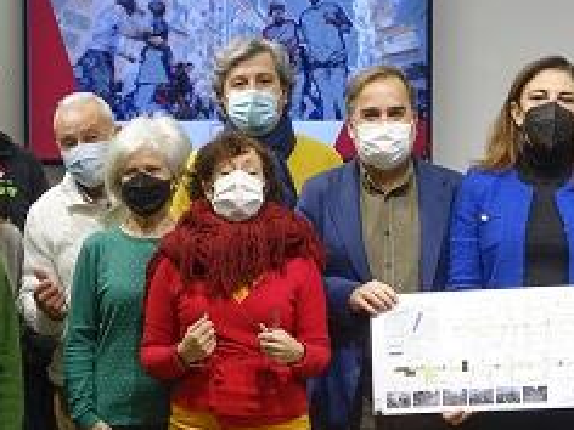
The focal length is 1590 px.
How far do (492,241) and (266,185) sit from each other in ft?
1.74

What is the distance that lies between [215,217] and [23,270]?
855 mm

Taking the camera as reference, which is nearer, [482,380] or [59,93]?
[482,380]

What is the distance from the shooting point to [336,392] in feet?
12.3

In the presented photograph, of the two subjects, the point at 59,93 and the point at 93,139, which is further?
the point at 59,93

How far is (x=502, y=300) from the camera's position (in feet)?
11.7

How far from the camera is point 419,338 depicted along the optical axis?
356 centimetres

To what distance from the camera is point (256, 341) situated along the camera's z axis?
11.6 feet

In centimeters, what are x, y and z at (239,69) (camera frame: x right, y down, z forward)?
(-12, -36, 397)

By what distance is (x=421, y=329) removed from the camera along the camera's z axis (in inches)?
140

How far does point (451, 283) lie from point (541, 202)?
27 centimetres

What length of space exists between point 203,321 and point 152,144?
1.64 feet

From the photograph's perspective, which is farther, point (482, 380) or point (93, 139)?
point (93, 139)

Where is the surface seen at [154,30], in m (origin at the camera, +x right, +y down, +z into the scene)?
(-0.48, -0.67, 5.84)

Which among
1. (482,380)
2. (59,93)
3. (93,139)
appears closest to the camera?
(482,380)

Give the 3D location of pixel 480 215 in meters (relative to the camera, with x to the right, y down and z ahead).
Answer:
(0.44, 0.00, 3.64)

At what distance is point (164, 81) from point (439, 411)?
2.57 meters

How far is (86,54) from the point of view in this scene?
5860 millimetres

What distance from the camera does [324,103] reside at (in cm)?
581

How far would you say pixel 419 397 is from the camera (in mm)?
3547

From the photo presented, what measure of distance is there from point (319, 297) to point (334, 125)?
2.29 meters

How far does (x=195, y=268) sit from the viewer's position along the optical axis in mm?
3587

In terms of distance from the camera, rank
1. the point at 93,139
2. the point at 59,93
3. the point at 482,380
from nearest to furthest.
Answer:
the point at 482,380
the point at 93,139
the point at 59,93
